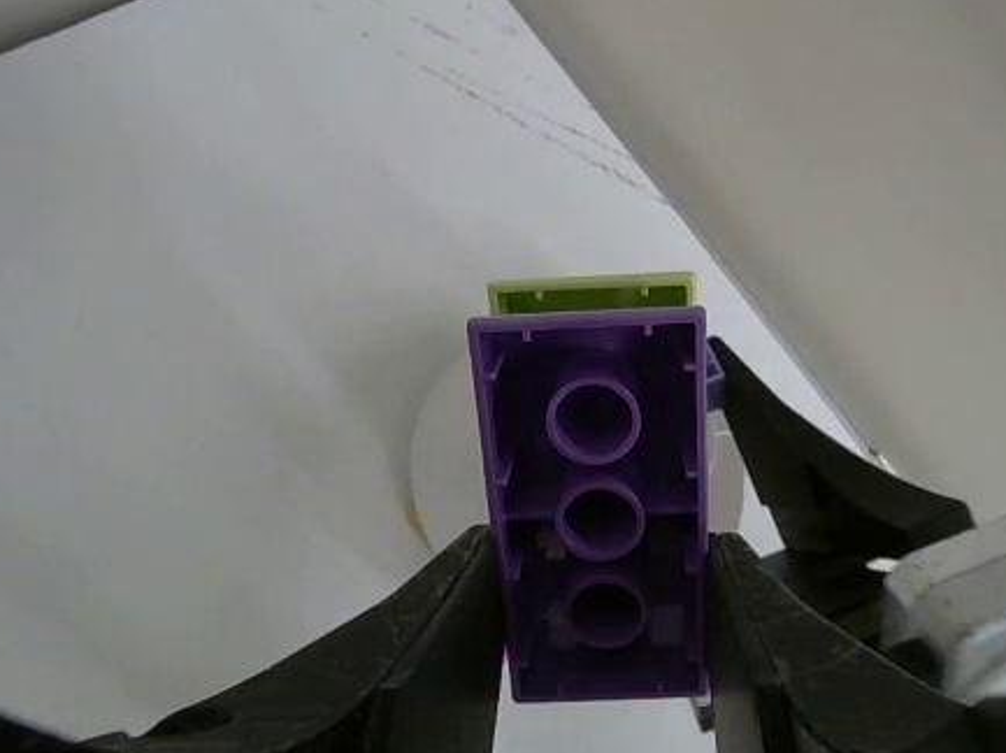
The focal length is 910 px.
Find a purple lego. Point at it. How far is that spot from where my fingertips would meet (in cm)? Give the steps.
Where the fingertips would meet: at (602, 549), depth ≈ 14.9 cm
Purple lego: at (588, 396), depth ≈ 13.3 cm
Ahead = object depth - fingertip depth = 13.3 - 14.9 = -1.6 cm
Right of the fingertips ≈ -0.1 cm
Down from the fingertips ≈ -2.4 cm
Straight-line distance = sqrt(ahead^2 + right^2 + down^2) = sqrt((-1.6)^2 + (-0.1)^2 + (-2.4)^2) = 2.9 cm
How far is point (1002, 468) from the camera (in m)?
0.695
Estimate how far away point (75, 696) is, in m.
0.327
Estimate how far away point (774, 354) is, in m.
0.660
